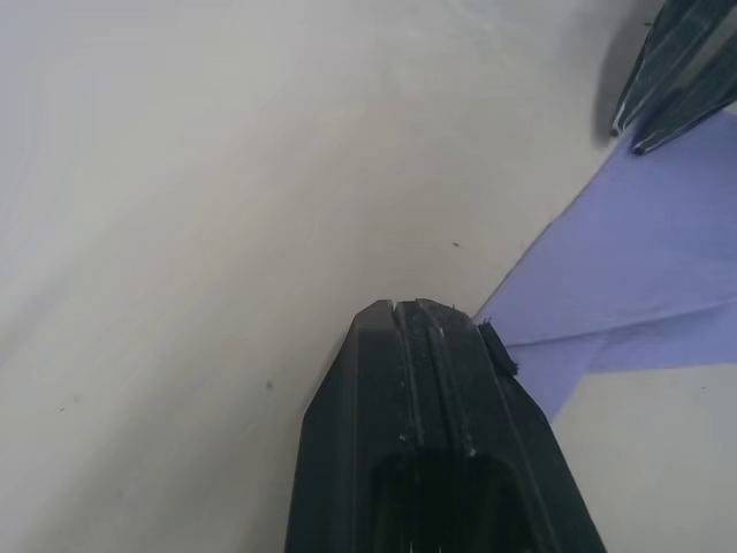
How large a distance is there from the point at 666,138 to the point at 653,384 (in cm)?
6.7

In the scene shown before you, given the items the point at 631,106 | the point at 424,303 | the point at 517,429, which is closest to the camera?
the point at 517,429

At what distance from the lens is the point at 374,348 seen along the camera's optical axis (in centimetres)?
6.8

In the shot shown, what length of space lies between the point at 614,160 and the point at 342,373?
101mm

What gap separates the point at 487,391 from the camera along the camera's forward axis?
63 millimetres

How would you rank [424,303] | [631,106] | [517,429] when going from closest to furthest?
[517,429]
[424,303]
[631,106]

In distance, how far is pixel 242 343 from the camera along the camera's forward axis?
94mm

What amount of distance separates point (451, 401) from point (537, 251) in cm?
5.9

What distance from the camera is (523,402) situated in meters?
0.064

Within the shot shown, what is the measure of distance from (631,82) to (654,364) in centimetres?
7.5

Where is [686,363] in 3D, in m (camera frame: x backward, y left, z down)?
(-0.092, -0.066, 0.018)

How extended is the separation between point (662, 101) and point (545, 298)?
62mm

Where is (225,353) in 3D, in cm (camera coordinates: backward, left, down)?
(-9.3, 2.9, 1.6)

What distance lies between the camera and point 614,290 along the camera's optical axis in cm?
10.0

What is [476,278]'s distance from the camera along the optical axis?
104 millimetres

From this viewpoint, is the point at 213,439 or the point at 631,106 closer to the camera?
the point at 213,439

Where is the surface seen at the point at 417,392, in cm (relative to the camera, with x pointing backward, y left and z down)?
(-6.2, -0.7, 1.6)

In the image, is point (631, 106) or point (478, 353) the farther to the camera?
point (631, 106)

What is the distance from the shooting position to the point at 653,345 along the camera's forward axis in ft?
0.309

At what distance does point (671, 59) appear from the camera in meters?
0.114

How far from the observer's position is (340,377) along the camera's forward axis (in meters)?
0.068

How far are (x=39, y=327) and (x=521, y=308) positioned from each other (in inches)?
4.07

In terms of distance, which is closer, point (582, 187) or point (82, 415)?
point (82, 415)
